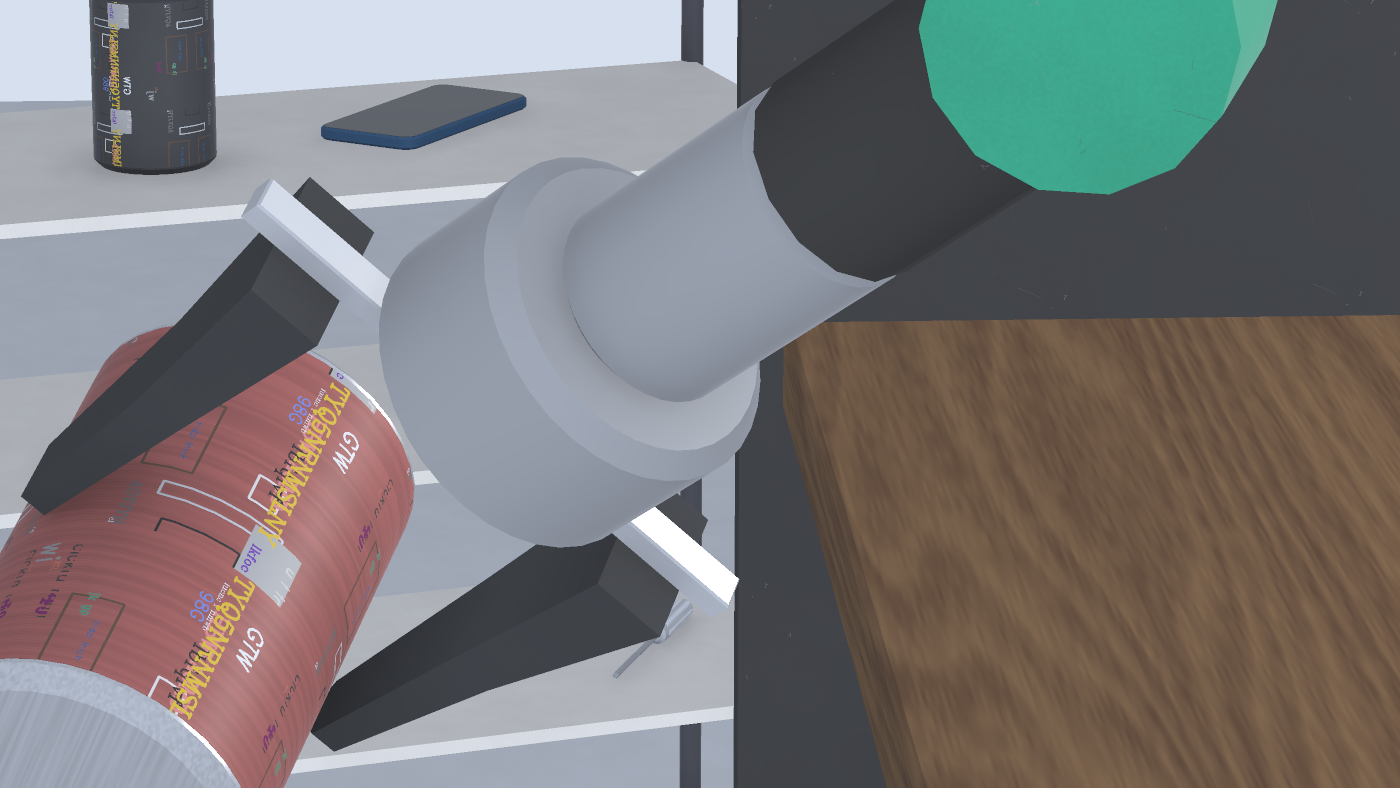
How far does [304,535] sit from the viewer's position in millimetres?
1066

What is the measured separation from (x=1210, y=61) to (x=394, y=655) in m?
0.281

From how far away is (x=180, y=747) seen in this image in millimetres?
1025

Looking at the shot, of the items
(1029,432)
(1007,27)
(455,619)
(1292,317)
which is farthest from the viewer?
(1292,317)

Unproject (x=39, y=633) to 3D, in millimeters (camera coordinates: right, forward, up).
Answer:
(-131, 1030, -48)

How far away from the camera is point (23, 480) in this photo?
10.132 feet

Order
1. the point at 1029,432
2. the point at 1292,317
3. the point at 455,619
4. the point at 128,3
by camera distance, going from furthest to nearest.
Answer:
the point at 128,3 > the point at 1292,317 > the point at 1029,432 > the point at 455,619

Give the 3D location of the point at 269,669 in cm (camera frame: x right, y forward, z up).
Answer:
(-8.7, 104.7, -5.6)

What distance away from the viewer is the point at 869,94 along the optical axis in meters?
0.908

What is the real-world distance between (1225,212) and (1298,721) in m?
0.452

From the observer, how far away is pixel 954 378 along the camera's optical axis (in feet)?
5.194

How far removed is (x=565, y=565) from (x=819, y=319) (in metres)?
0.108

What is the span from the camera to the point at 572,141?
3.186 m

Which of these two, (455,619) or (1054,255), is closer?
(455,619)

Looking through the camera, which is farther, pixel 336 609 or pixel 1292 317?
pixel 1292 317

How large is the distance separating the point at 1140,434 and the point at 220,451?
512 mm

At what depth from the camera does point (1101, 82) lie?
0.870 metres

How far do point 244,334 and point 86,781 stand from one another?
0.106 m

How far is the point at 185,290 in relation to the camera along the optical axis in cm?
493.3

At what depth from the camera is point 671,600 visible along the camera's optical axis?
102.3cm

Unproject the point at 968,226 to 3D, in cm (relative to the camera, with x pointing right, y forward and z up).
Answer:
(4.8, 92.4, 3.0)

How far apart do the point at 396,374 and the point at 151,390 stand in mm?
63
